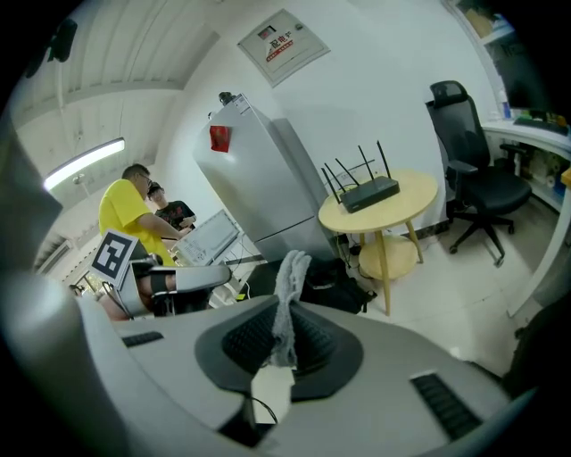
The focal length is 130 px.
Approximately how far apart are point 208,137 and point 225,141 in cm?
13.9

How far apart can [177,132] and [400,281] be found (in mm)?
3170

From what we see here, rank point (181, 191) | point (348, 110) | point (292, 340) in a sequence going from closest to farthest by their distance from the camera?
point (292, 340) < point (348, 110) < point (181, 191)

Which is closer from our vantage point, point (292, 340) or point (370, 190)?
point (292, 340)

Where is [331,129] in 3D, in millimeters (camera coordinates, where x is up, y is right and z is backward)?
(666, 316, -782)

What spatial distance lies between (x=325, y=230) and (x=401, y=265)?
534 millimetres

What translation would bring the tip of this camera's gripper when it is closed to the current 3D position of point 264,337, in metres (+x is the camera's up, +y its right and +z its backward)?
(-0.032, -0.009, 0.021)

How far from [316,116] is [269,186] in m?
0.604

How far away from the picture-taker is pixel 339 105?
674 mm

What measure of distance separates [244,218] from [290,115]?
32.21 inches

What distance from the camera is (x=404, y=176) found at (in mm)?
542

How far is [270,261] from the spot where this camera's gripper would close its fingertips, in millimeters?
1008

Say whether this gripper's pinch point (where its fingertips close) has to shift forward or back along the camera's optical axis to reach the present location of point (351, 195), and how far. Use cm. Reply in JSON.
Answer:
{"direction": "forward", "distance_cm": 48.2}

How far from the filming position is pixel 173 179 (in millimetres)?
1939

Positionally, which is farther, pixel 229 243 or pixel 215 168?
pixel 229 243

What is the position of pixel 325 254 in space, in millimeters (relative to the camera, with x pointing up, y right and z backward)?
(-206, 291, -953)

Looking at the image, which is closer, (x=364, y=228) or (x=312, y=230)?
(x=364, y=228)

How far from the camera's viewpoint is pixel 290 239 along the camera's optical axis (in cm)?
94.2

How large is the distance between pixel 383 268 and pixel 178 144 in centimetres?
279.1

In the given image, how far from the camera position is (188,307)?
0.151 m

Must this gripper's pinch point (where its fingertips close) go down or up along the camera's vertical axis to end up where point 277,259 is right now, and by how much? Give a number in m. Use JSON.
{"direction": "down", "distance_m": 0.206}

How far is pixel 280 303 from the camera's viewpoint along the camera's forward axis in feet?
0.322

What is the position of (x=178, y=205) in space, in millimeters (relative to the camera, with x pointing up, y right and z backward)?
(244, -1231, -1310)

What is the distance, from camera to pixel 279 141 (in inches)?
33.50

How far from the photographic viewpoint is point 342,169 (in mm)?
900

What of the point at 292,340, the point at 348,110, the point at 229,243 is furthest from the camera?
the point at 229,243

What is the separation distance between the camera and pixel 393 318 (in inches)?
24.37
